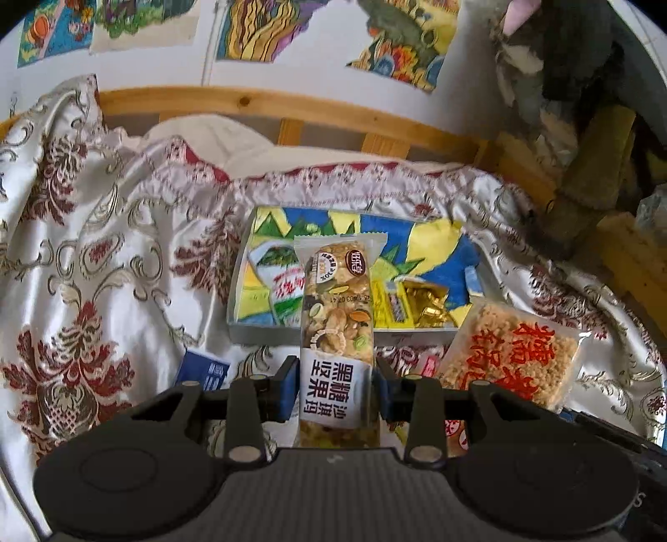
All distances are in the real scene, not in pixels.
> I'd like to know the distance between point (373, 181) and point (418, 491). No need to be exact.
60 cm
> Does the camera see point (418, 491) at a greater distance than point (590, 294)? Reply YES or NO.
NO
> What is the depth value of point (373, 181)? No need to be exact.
59 cm
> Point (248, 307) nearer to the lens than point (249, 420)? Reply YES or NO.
NO
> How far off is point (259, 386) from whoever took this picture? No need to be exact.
10 cm
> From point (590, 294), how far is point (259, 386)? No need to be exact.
54 cm
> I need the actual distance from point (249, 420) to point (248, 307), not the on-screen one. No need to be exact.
30 cm
